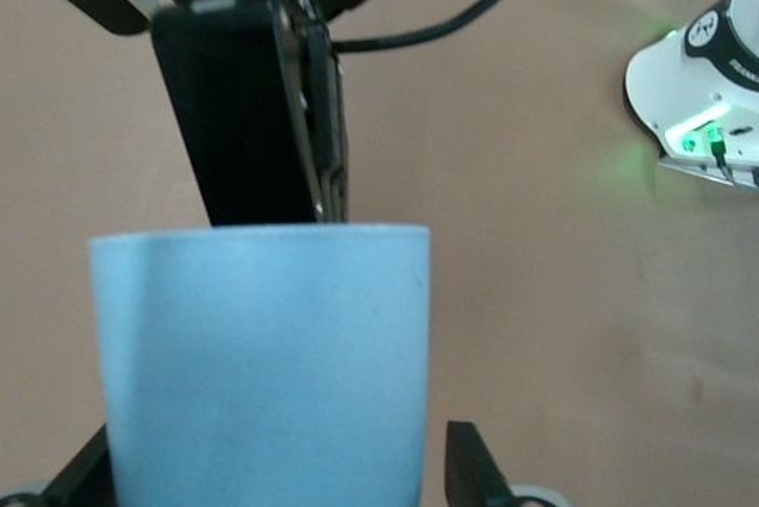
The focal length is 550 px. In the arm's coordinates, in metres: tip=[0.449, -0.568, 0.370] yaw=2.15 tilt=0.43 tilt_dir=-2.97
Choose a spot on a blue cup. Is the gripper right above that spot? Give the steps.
Blue cup: pixel (265, 349)
Going straight down, the gripper lands at: (290, 454)
Gap right in the image ≈ -0.012 m
Gap up in the image ≈ 0.022 m
Image right, in the arm's axes = (cos(yaw), sin(yaw)) = (cos(2.15), sin(2.15)) = (-0.547, 0.837)
Image up, in the arm's axes = (-sin(yaw), cos(yaw)) = (-0.837, -0.547)
Move = gap right · image right + gap up · image up = -0.012 · (-0.547, 0.837) + 0.022 · (-0.837, -0.547) = (-0.012, -0.022) m
Target = tip + move = (0.449, -0.568) + (-0.012, -0.022) = (0.437, -0.590) m
Length of the move = √((-0.012)² + (-0.022)²) = 0.025 m
Lined up (within 0.02 m)? 0.025 ≥ 0.02, so no
